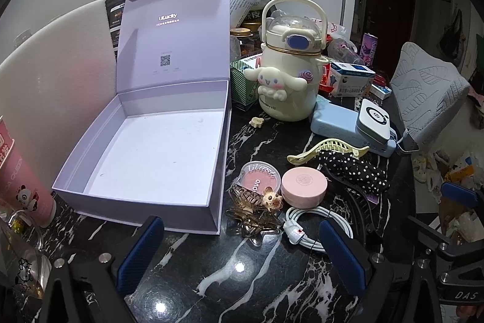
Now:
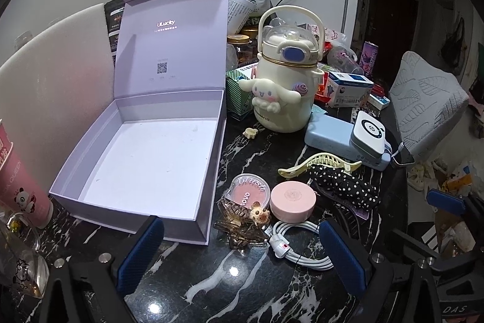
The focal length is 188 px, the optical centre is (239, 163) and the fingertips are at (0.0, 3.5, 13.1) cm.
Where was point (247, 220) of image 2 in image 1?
[258, 208]
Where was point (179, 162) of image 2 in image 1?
[186, 152]
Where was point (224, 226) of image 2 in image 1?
[236, 213]
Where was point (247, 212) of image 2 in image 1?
[260, 198]
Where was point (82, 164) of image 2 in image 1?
[85, 158]
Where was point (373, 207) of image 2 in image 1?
[383, 191]
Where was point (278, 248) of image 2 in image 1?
[293, 233]
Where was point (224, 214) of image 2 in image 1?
[235, 201]
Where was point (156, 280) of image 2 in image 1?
[166, 274]
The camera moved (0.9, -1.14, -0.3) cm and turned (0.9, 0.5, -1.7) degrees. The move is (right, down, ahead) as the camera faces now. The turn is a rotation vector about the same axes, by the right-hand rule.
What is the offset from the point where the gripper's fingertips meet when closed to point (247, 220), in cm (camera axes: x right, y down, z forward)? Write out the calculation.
Same point in image 1: (258, 208)
Lens distortion: small
With the camera's turn undone = (258, 208) rotated by (-0.9, -0.5, 1.7) degrees = (255, 212)
Disparity in x = 255 − 247 = 8 px, too small to triangulate
Estimated depth ≈ 18.2 cm
Right of the camera ≈ 0.7 cm
Down from the camera ≈ 5.7 cm
From the fingertips = (right, down, depth) − fingertips = (0.7, 5.7, 18.2) − (0.0, 3.5, 13.1) = (0.7, 2.2, 5.1) cm
Would closing now pinch that exact spot? no
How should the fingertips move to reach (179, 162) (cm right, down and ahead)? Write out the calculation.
Same point in image 1: (186, 152)
Lens distortion: small
With the camera's turn undone = (186, 152) rotated by (-0.9, -0.5, 1.7) degrees = (185, 153)
Disparity in y = 153 − 162 = -9 px, too small to triangulate
Estimated depth ≈ 25.9 cm
Right of the camera ≈ -8.7 cm
Down from the camera ≈ -0.2 cm
From the fingertips = (right, down, depth) − fingertips = (-8.7, -0.2, 25.9) − (0.0, 3.5, 13.1) = (-8.7, -3.7, 12.8) cm
Would closing now pinch that exact spot? no
